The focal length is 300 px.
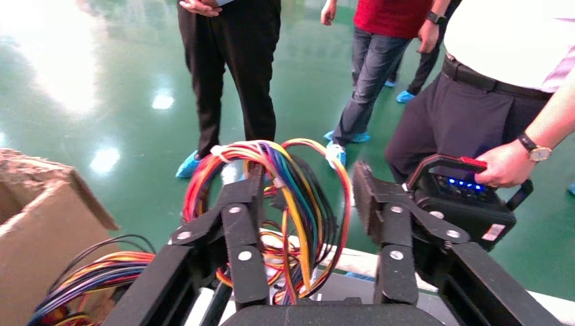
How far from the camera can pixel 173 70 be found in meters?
2.535

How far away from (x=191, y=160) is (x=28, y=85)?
1.546 meters

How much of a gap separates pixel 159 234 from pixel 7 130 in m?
1.271

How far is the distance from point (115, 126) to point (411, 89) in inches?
84.33

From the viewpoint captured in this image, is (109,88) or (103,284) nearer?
(103,284)

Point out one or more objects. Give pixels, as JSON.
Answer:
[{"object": "wires", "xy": [298, 204]}]

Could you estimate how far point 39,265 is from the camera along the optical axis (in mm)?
257

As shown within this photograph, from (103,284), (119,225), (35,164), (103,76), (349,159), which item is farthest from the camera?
(103,76)

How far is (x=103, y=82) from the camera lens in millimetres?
2264

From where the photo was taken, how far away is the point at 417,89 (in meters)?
2.269

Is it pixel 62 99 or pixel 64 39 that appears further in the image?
pixel 64 39

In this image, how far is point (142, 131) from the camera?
6.235ft

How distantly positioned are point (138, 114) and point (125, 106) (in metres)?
0.148

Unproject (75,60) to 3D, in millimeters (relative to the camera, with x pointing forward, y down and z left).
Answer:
(2464, -892, 1798)

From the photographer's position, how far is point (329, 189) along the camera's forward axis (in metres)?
1.623

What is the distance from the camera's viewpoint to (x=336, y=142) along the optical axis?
72.52 inches

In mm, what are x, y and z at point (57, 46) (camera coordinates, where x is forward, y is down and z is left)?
(2598, -1061, 2052)

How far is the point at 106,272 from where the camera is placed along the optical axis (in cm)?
20.9
